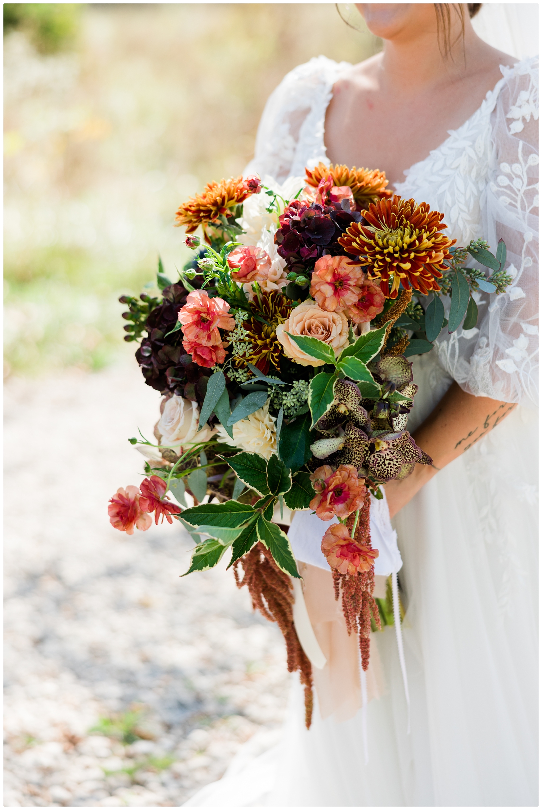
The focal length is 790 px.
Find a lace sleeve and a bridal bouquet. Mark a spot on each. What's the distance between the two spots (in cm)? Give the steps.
Lace sleeve: at (518, 225), depth ~ 82.5 cm
Bridal bouquet: at (295, 374), depth ~ 74.8 cm
Gap in the image plane ~ 28.3 cm
Depth gap = 82.5 - 74.8 = 7.7 cm
Distance = sqrt(gap in the image plane**2 + depth gap**2) = sqrt(28.3**2 + 7.7**2) = 29.3 cm
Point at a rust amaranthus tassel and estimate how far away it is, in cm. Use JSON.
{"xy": [277, 609], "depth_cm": 87.0}
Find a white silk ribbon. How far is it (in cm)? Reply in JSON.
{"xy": [306, 628], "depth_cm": 91.3}
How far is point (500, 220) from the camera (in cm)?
84.0
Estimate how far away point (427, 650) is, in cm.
98.6
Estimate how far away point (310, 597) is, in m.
0.917
